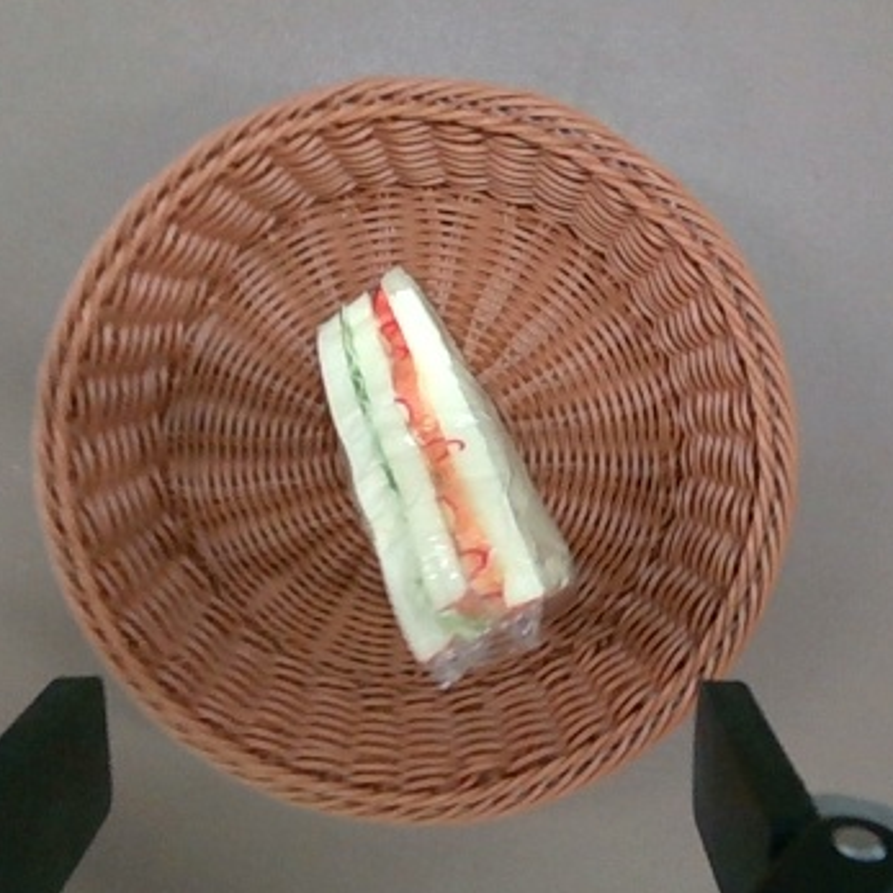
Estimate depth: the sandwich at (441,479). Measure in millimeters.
337 mm
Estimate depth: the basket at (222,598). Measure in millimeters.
434 mm
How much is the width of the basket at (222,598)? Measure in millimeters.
290 mm
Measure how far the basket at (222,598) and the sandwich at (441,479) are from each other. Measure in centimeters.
15.2 cm
